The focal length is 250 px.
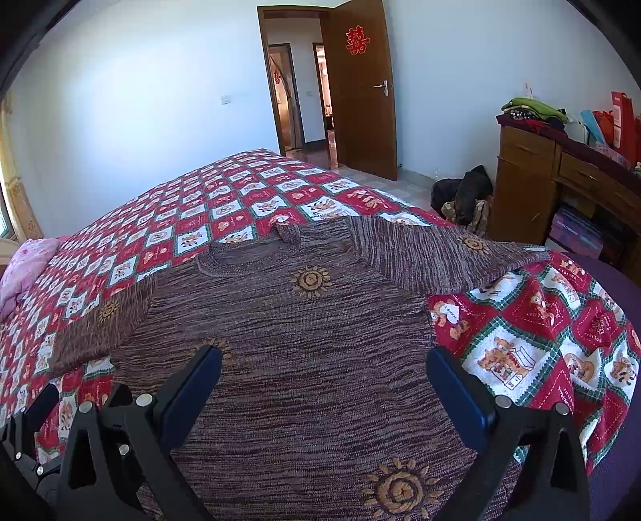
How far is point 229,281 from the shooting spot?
0.343 m

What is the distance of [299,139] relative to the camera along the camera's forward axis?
12.280ft

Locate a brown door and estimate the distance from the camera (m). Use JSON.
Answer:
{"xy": [361, 92], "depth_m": 1.944}

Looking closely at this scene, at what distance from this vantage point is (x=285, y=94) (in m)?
3.312

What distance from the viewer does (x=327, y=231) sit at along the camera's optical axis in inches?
15.23

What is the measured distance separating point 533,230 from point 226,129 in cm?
245.0

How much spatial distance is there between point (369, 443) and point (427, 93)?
7.350 feet

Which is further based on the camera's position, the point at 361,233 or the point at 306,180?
the point at 306,180

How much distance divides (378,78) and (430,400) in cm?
246.1

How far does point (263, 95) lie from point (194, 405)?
256.9 cm

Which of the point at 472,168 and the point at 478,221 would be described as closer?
the point at 478,221

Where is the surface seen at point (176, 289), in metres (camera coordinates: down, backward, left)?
(0.022, -0.342, 0.233)

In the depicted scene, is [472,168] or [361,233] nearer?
[361,233]

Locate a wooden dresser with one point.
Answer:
(525, 176)

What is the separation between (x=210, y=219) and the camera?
1.789ft

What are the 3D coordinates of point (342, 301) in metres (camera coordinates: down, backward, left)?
(0.030, -0.284, -0.022)

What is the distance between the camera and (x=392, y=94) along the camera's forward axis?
5.483 feet

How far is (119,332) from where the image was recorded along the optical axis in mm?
279

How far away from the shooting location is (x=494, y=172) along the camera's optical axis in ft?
4.449
